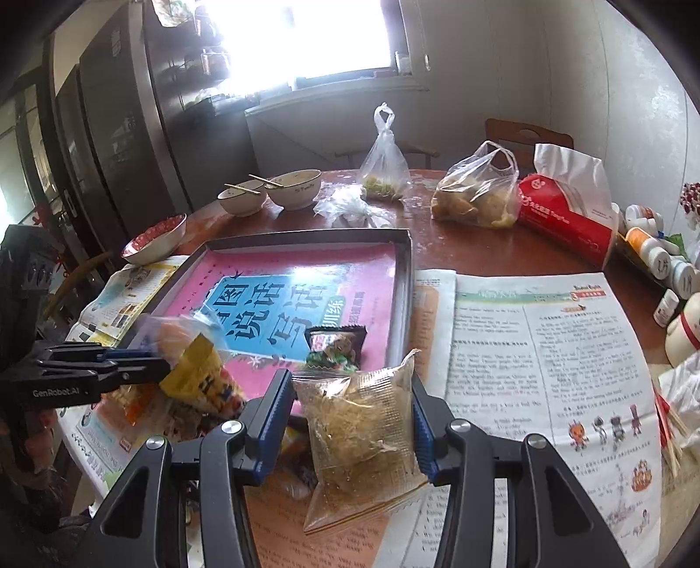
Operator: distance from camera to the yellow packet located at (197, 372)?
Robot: Roughly 12.4 centimetres.
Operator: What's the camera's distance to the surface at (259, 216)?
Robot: 50.8 centimetres from the camera.
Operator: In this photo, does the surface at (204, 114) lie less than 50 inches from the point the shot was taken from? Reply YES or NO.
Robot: YES
